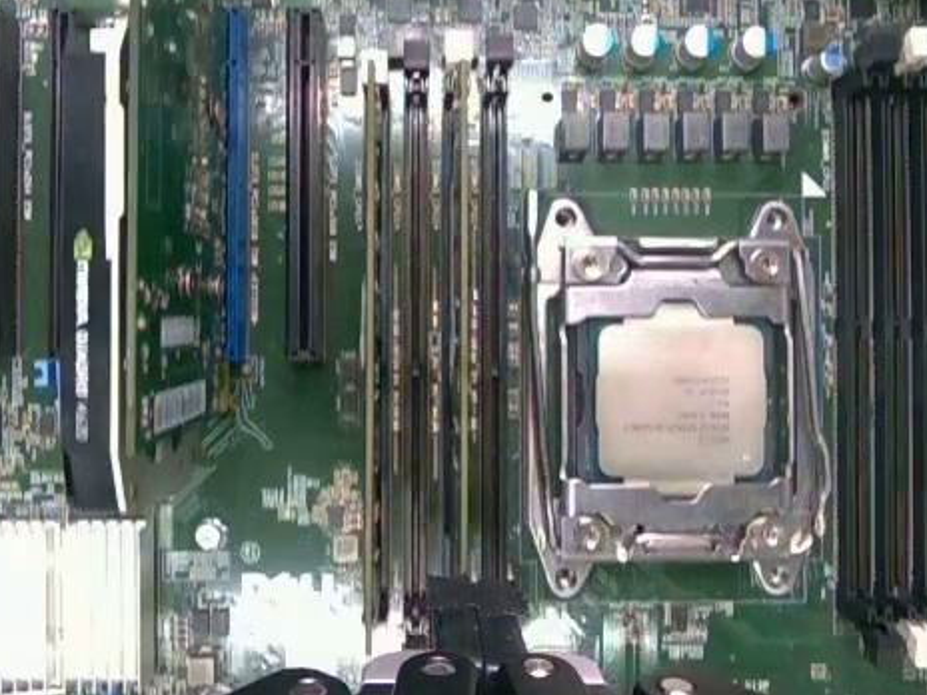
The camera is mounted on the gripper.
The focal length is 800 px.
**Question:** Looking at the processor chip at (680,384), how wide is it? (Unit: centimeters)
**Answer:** ~4.3cm

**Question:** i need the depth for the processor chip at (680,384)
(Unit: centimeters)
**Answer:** ~20.1cm

